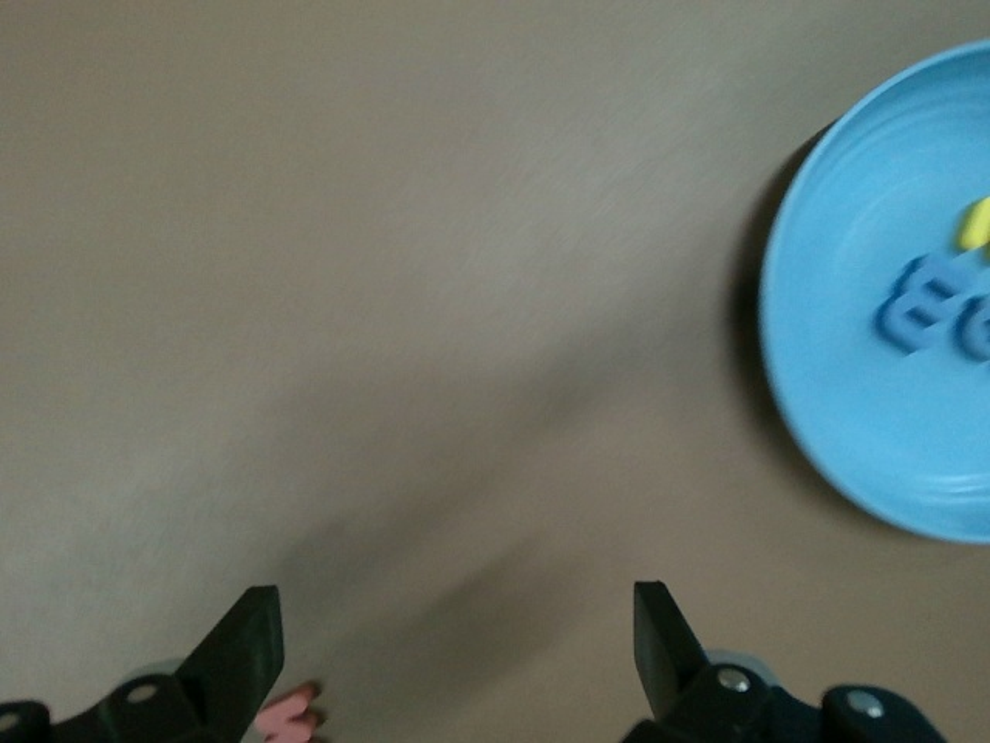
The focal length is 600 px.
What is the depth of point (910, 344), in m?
0.252
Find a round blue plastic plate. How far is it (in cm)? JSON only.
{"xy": [888, 410], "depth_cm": 25.8}
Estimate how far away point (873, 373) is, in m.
0.257
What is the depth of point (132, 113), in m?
0.248
